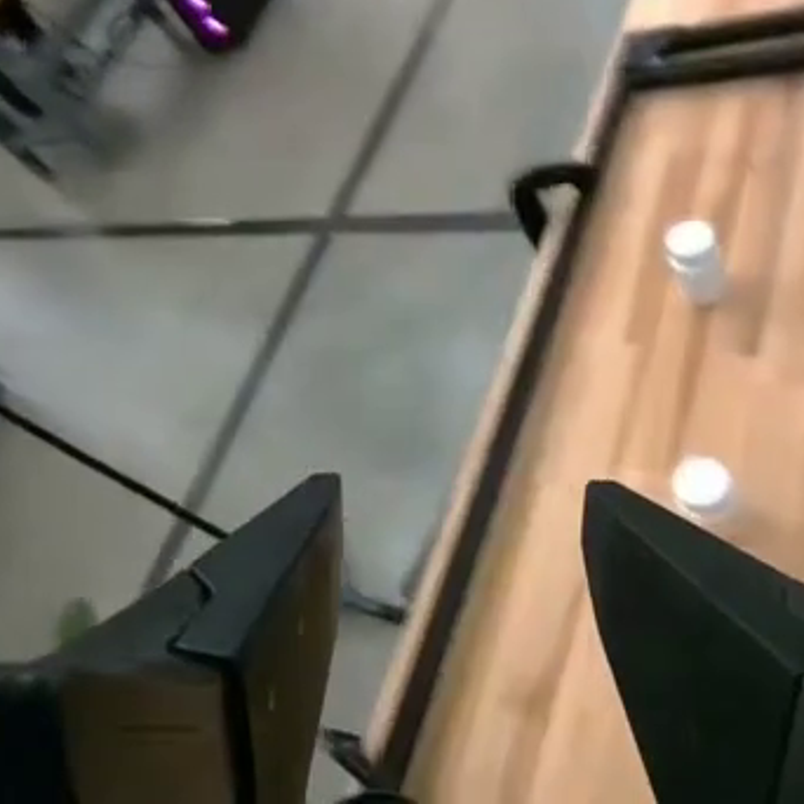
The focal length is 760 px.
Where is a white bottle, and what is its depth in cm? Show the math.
Position in the image: (694, 262)
Opposite edges: (685, 221), (703, 303)
Size in the image = √((703 - 685)² + (303 - 221)²) = 84 px
Actual size ≈ 7.4 cm
Distance from the camera = focal length · actual size / size in the image = 760 · 7.4 / 84 = 67.0 cm
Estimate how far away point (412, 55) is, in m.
2.757
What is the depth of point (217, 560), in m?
0.077
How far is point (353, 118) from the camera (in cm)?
270.8
